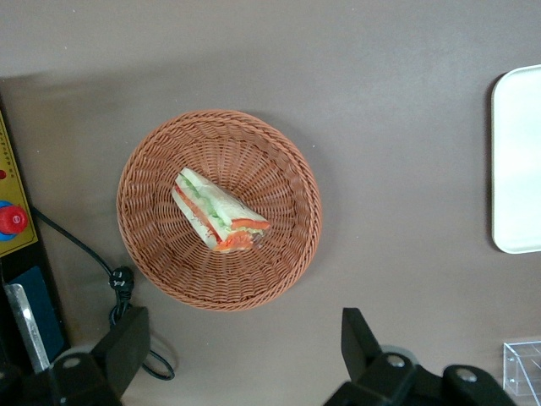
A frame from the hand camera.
In this photo, is the gripper on the right or the left side of the sandwich?

right

Suppose the gripper slides to the right. Is it moving toward the round reddish-brown basket @ (143, 254)? Write 1 for yes and 0 for no.

0

